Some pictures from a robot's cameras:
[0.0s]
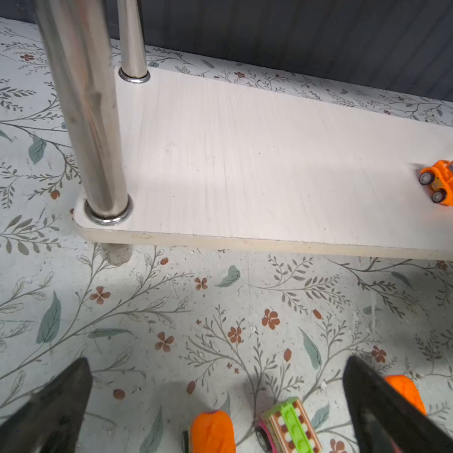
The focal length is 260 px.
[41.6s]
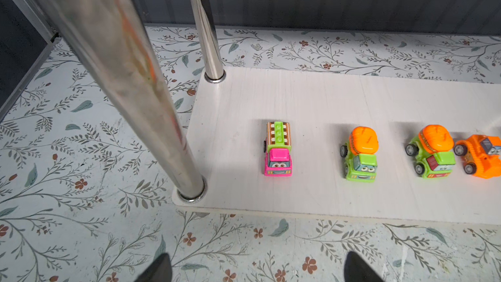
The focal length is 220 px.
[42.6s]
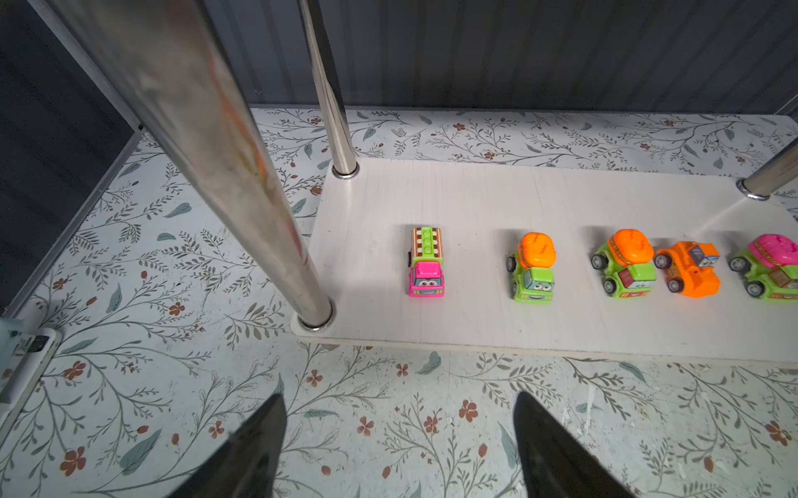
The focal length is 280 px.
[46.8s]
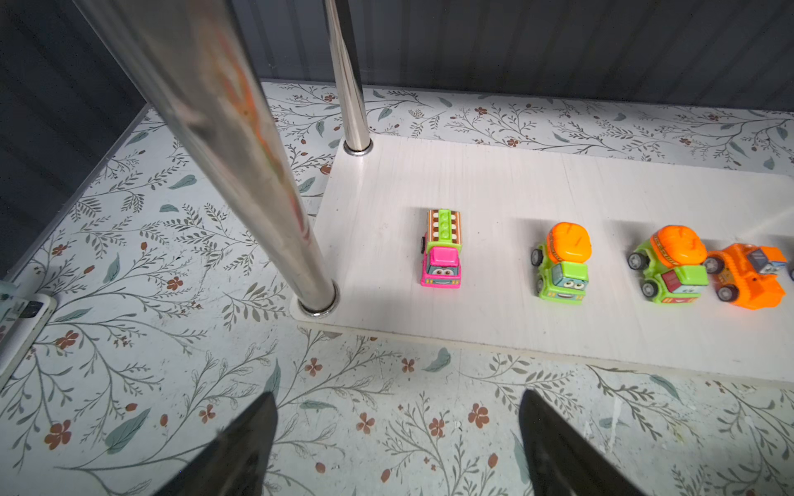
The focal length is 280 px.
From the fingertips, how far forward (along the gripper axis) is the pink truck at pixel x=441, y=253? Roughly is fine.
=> 4 inches.
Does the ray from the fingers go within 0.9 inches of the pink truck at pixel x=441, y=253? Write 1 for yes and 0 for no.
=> 0
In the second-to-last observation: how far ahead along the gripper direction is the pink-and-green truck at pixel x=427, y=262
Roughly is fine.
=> 5 inches.
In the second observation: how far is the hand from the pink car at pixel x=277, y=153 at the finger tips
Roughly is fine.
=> 5 inches.
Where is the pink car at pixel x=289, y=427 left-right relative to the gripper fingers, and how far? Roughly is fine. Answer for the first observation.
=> 2 inches right.
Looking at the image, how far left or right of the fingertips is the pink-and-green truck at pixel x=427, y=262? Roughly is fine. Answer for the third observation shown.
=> 1 inch right.
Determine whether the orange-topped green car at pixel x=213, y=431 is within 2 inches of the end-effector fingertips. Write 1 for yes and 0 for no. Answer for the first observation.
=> 0
